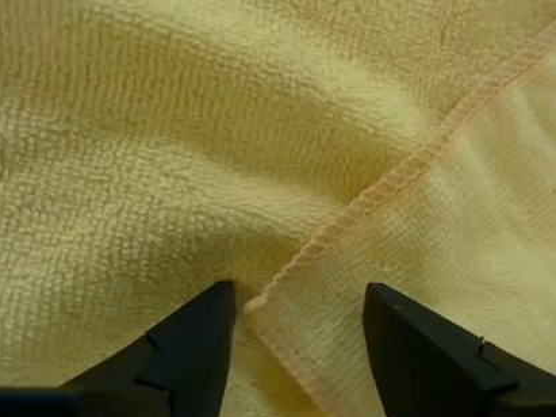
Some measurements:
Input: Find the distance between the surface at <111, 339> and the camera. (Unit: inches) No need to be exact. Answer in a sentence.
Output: Measured from the camera, the surface at <111, 339> is 4 inches away.
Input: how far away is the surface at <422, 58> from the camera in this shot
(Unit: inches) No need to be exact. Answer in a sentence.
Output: The estimated depth of the surface at <422, 58> from the camera is 5 inches.
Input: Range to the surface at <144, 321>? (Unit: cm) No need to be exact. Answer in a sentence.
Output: Looking through the camera, the surface at <144, 321> is about 10 centimetres away.
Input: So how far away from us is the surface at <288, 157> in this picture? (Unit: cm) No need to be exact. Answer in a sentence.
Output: From where the picture was taken, the surface at <288, 157> is about 11 centimetres away.
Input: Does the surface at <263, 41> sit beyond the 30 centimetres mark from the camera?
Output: Nope
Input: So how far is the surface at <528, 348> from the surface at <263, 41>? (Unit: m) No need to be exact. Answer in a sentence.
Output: The 3D distance between the surface at <528, 348> and the surface at <263, 41> comes to 0.12 metres.
